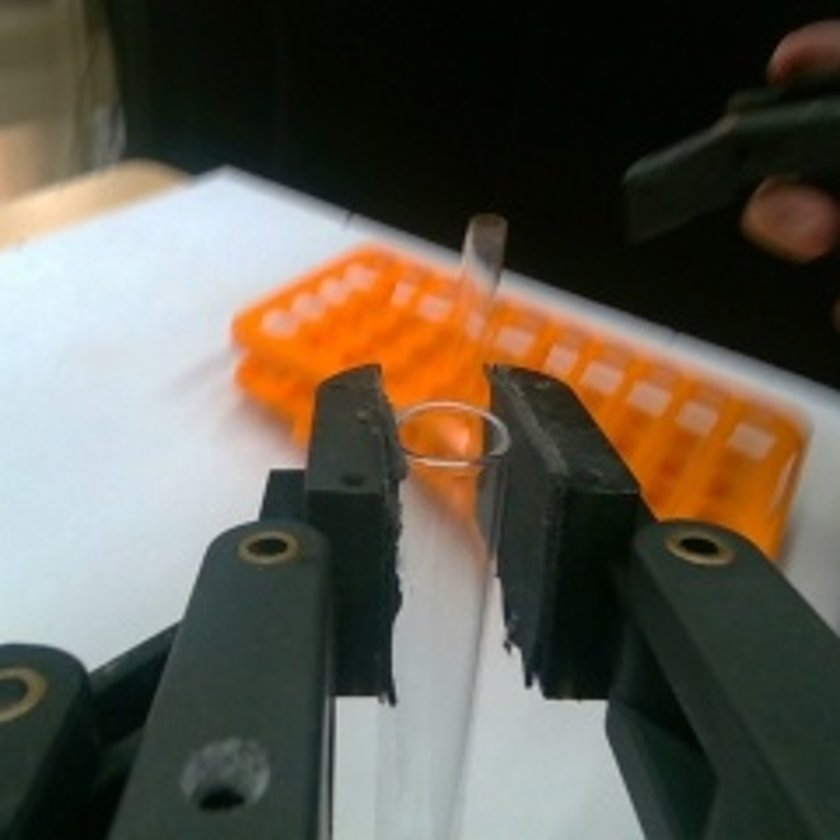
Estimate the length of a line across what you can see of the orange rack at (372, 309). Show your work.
True size ≈ 25.5 cm
Edge pixels: (238, 317), (802, 457)
Size in pixels = √((802 - 238)² + (457 - 317)²) = 581 px
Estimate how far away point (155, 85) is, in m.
1.407
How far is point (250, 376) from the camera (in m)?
0.363
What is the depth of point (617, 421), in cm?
32.2
